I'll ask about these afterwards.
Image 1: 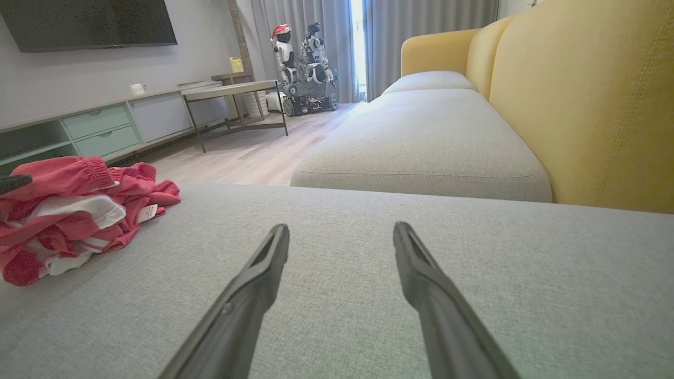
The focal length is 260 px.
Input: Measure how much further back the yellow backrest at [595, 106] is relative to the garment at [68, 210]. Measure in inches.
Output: Looks like 4.7 inches.
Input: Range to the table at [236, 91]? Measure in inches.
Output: 80.1 inches from the camera.
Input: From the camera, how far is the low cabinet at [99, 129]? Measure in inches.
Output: Looks like 67.7 inches.
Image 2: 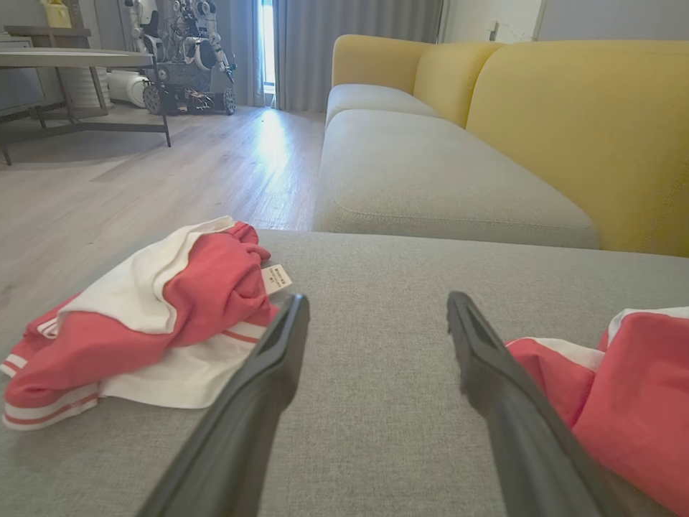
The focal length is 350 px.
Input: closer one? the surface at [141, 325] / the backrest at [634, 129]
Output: That's the surface at [141, 325].
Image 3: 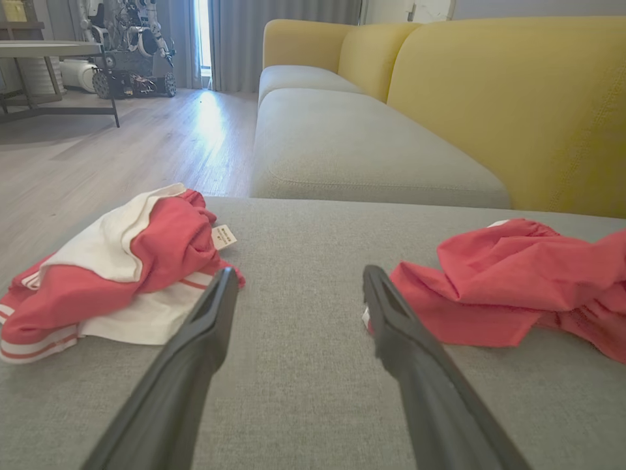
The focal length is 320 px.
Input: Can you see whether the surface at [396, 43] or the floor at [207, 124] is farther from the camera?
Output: The floor at [207, 124].
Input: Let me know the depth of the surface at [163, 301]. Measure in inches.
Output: Estimated at 9.3 inches.
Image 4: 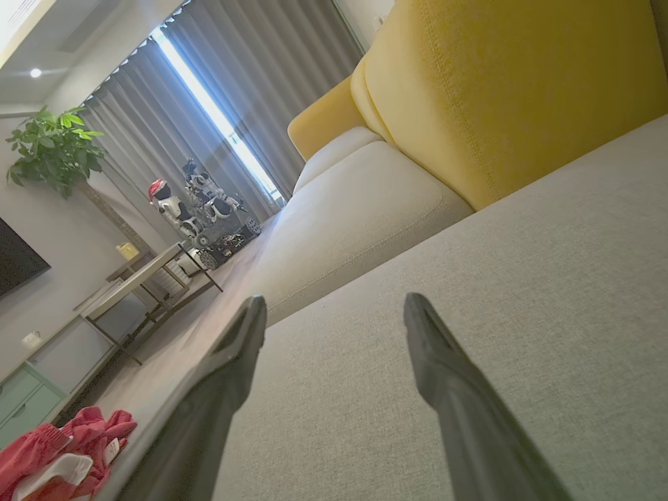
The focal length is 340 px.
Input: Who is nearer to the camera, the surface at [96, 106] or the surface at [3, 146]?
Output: The surface at [3, 146].
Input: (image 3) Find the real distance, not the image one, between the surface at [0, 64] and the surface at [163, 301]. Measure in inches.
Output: Estimated: 115.2 inches.
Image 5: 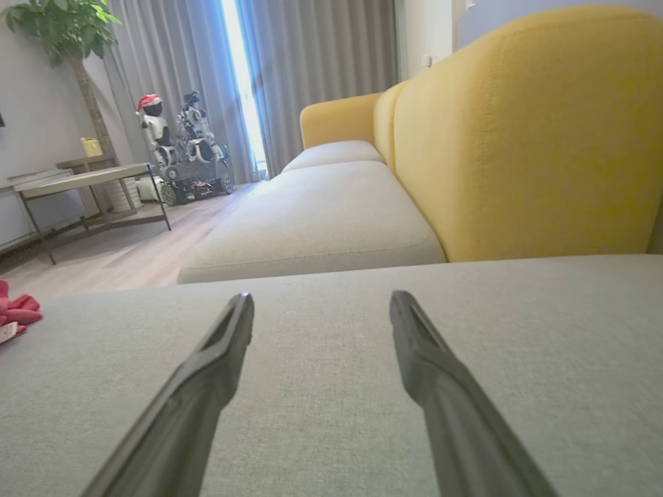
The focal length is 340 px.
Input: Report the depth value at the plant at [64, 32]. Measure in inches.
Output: Maybe 107.8 inches.
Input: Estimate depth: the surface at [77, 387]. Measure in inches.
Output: Its depth is about 11.5 inches.
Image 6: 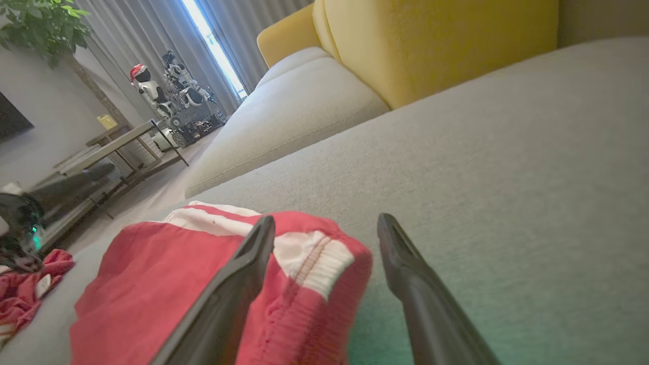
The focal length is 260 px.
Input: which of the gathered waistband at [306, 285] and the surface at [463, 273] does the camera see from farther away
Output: I'd go with the surface at [463, 273].
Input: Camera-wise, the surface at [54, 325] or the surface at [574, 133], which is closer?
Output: Pretty sure it's the surface at [574, 133].
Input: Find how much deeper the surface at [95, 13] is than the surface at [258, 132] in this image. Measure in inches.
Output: It's 95.5 inches farther away.
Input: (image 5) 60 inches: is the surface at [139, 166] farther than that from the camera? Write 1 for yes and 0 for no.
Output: 1
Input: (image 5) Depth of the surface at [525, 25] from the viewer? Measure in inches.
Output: The depth is 20.2 inches.
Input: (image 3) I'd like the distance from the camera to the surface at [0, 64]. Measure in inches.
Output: Approximately 78.6 inches.
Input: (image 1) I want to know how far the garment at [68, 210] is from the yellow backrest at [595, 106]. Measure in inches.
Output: ~28.9 inches
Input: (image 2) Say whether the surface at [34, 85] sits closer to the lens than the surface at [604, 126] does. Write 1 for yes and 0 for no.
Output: 0
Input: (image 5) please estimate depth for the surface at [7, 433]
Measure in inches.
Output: Maybe 9.8 inches.
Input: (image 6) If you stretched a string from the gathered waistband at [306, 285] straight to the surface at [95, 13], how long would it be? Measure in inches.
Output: approx 181.3 inches
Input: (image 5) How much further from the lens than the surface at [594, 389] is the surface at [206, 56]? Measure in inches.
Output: by 131.8 inches
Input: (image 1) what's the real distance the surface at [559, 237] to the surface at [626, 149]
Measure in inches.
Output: Close to 10.6 inches.
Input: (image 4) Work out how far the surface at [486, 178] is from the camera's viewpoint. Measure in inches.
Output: I'd say 22.8 inches.
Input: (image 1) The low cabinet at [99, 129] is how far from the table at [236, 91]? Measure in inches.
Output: ~38.3 inches
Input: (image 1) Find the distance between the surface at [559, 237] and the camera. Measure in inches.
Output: About 9.7 inches from the camera.
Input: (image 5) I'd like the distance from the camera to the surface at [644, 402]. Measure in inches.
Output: It's roughly 8.5 inches from the lens.
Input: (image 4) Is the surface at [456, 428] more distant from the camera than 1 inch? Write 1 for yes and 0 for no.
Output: 1
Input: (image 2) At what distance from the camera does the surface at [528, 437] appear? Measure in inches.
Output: Depth: 2.3 inches.
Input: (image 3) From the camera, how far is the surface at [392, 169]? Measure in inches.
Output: About 27.0 inches.
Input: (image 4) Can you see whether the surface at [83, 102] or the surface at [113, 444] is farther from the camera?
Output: The more distant is the surface at [83, 102].
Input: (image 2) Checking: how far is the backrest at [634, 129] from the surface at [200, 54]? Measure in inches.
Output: I'd say 128.6 inches.
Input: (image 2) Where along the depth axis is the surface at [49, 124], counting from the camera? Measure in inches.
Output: The depth is 92.3 inches.
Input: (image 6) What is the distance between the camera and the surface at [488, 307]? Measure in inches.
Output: The camera is 4.6 inches from the surface at [488, 307].
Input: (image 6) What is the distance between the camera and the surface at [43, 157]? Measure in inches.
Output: About 85.9 inches from the camera.
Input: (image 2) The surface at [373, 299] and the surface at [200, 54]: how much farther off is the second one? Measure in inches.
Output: The surface at [200, 54] is farther by 105.9 inches.
